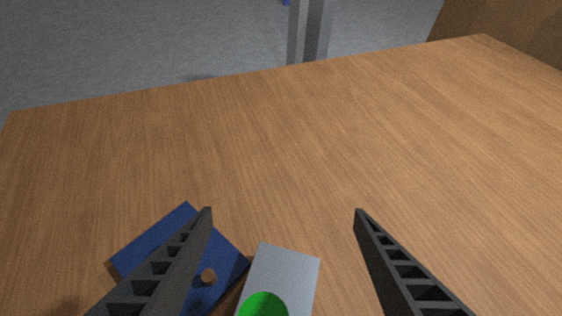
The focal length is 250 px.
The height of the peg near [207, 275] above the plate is 0.015 meters.
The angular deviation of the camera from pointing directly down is 41 degrees.
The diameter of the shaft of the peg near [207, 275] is 0.012 meters.
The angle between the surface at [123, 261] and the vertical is 90 degrees.
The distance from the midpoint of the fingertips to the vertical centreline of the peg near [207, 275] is 0.064 meters.
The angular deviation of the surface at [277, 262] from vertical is 90 degrees.
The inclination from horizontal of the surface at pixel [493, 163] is 0 degrees.
